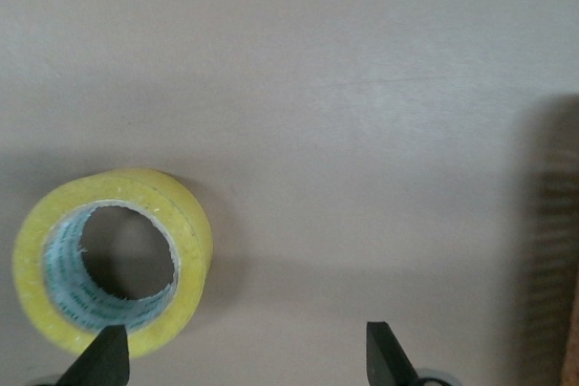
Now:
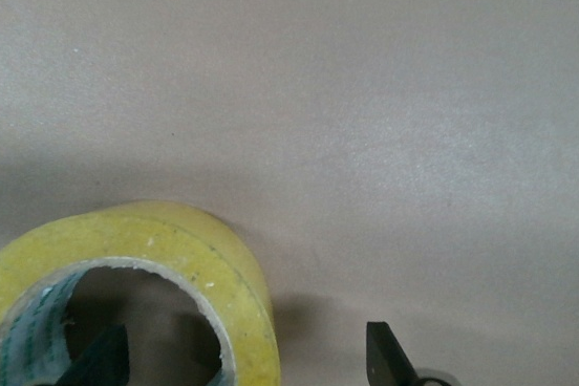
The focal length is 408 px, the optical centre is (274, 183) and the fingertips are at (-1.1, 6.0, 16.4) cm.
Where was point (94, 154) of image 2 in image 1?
[81, 142]
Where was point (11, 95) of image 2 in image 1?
[21, 111]
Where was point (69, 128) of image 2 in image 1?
[63, 127]
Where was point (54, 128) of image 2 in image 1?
[52, 128]
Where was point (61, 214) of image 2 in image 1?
[66, 181]
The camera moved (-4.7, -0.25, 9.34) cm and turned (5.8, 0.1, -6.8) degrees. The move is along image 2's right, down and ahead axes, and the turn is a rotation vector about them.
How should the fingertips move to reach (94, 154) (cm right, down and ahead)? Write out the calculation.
Same point in image 1: (81, 142)
Lens distortion: small
Corrected for the turn = (81, 142) rotated by (-5.8, -0.1, 6.8) degrees = (85, 161)
Disparity in x = 85 - 94 = -9 px, too small to triangulate
Depth by eye: about 16.8 cm
Right of the camera = (x - centre x) * depth / focal length = (94 - 274) * 16.8 / 408 = -7.4 cm
Down from the camera = (y - centre y) * depth / focal length = (154 - 183) * 16.8 / 408 = -1.2 cm
From the fingertips = (right, down, depth) - fingertips = (-7.4, -1.2, 16.8) - (-1.1, 6.0, 16.4) = (-6.3, -7.2, 0.4) cm
Is that point where the fingertips would close? no
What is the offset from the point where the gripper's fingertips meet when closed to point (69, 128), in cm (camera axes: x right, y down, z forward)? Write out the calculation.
Same point in image 1: (63, 127)
Lens distortion: small
Corrected for the turn = (63, 127) rotated by (-5.8, -0.1, 6.8) degrees = (70, 144)
Disparity in y = 144 - 128 = 16 px
Pixels from centre = 144 - 183 = -39 px
Depth = (focal length * move down - pixels from centre * move ahead) / disparity = (408 * (-0.25) - (-39) * 9.34) / 16 = (-102 - (-364.26)) / 16 = 262.26 / 16 = 16.4 cm
Right of the camera = (x - centre x) * depth / focal length = (69 - 274) * 16.4 / 408 = -8.2 cm
Down from the camera = (y - centre y) * depth / focal length = (128 - 183) * 16.4 / 408 = -2.2 cm
From the fingertips = (right, down, depth) - fingertips = (-8.2, -2.2, 16.4) - (-1.1, 6.0, 16.4) = (-7.1, -8.2, 0.0) cm
Is that point where the fingertips would close? no
